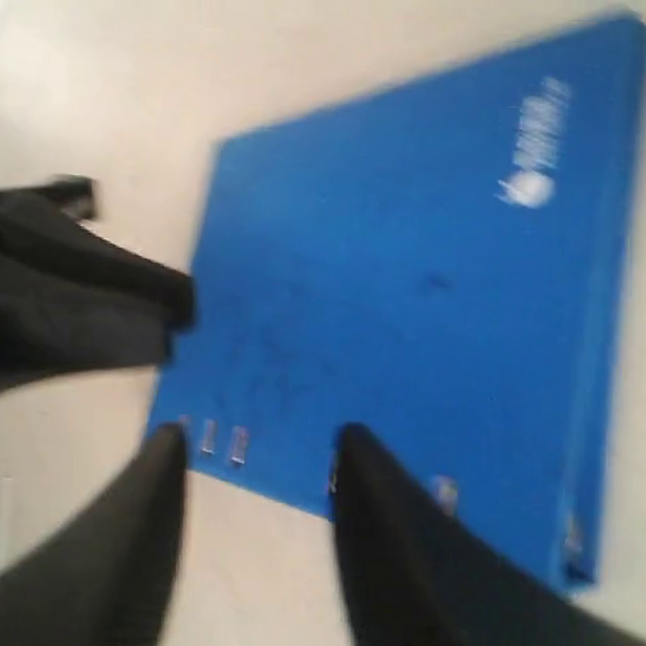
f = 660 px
Lining the jaws up with the blue cover seen at (412,255) requires a translation of 0.050 meters to the right and 0.010 meters up.
Along the gripper's pointing direction, the blue cover seen at (412,255) lies ahead of the fingertips by 0.101 meters.
